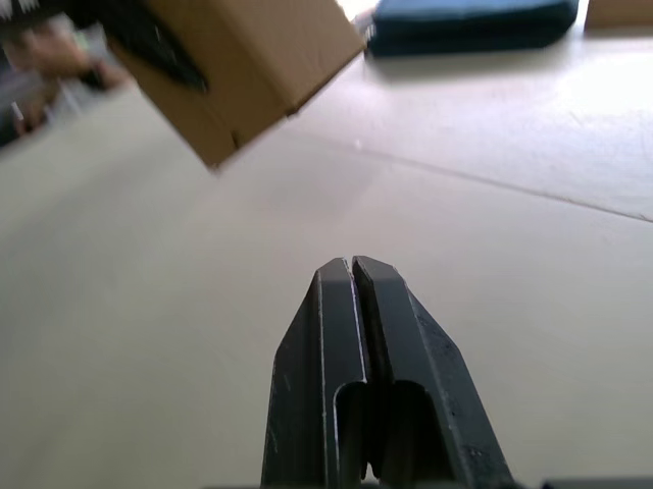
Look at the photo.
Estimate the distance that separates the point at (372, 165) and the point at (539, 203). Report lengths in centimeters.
About 13.4 centimeters.
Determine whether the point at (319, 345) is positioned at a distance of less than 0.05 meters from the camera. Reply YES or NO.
NO
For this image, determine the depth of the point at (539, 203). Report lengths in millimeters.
The depth is 250 millimeters.
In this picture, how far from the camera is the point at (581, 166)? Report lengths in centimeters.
Approximately 25.8 centimeters.
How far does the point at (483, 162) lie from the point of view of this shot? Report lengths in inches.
I'd say 11.5 inches.
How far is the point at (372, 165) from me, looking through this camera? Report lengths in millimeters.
Its depth is about 334 millimeters.
